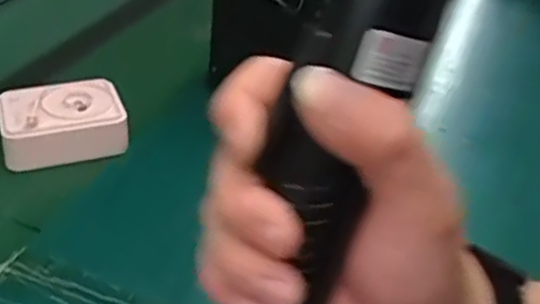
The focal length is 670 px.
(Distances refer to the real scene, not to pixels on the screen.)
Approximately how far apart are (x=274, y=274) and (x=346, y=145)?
5.5cm

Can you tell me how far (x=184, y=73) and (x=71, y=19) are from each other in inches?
16.79

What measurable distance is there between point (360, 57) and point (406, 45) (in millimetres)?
14

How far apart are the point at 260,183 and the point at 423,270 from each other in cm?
5.9

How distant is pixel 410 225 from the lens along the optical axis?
21.1 centimetres

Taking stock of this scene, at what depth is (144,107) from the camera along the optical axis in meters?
0.94

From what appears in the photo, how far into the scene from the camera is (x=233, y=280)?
232mm

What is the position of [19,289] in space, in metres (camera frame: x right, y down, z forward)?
(-0.196, 0.107, 0.524)

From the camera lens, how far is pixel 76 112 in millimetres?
695

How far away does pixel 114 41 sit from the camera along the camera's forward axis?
43.60 inches

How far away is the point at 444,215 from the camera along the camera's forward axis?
211 mm

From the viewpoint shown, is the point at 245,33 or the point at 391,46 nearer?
the point at 391,46

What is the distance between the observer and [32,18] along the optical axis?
1111 millimetres

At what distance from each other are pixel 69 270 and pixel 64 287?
0.061ft

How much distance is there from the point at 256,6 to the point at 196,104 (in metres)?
0.15

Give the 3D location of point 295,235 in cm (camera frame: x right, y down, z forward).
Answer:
(0.8, 2.7, 22.1)

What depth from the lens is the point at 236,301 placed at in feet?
0.77

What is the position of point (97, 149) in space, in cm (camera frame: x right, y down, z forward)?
(-18.0, -0.2, 69.4)

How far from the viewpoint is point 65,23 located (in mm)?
1246
